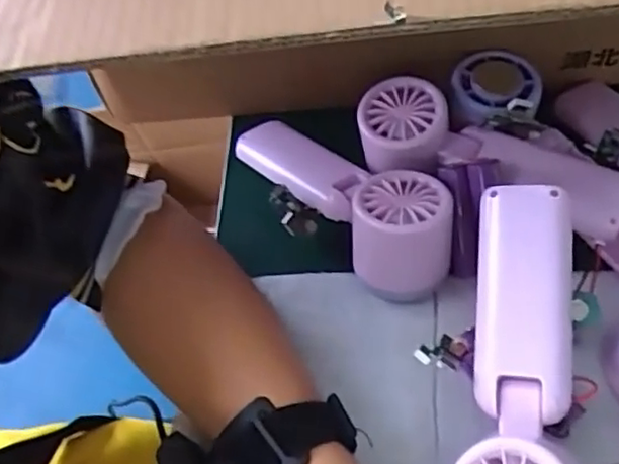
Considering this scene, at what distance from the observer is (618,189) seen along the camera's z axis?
348 millimetres

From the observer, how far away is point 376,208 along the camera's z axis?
350 mm

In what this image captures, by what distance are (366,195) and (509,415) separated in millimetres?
136

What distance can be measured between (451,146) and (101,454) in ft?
1.083

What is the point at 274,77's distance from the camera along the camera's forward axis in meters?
0.422

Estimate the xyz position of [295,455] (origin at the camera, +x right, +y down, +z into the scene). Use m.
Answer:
(-0.005, 0.092, 0.274)

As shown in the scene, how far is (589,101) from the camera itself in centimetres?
43.2

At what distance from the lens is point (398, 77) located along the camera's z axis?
1.316 ft

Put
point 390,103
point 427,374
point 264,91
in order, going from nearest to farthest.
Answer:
point 427,374 < point 390,103 < point 264,91

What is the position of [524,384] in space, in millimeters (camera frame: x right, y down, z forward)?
(95, 67, 286)

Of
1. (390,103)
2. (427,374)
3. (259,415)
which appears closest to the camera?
(259,415)

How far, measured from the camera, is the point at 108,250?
1.129ft

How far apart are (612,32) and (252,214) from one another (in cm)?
25.7

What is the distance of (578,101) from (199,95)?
0.851 feet

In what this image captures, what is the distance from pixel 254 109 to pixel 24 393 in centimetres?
31.2

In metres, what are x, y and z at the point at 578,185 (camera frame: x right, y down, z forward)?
(0.149, -0.026, 0.354)

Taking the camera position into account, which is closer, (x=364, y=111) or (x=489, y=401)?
(x=489, y=401)

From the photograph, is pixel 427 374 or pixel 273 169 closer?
pixel 427 374

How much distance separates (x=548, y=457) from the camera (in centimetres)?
26.2

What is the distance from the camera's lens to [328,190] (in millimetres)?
391

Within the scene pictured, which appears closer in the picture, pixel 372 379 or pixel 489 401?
pixel 489 401

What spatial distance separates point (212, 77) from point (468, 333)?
9.01 inches

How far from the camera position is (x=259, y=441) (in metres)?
0.280
